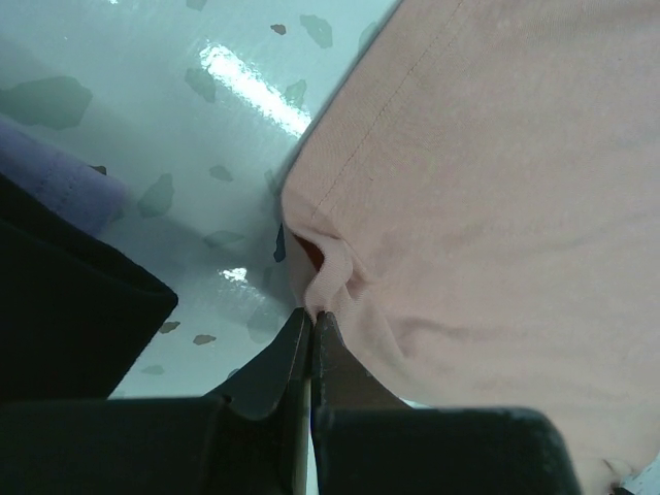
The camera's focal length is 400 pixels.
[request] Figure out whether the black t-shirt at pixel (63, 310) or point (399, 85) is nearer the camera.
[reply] The black t-shirt at pixel (63, 310)
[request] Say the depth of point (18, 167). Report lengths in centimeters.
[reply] About 11 centimeters
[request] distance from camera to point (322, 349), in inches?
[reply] About 4 inches
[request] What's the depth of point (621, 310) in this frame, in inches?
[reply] About 13 inches
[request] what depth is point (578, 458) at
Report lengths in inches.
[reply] About 15 inches
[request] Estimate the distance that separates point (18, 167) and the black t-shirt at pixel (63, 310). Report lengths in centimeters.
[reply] About 6 centimeters
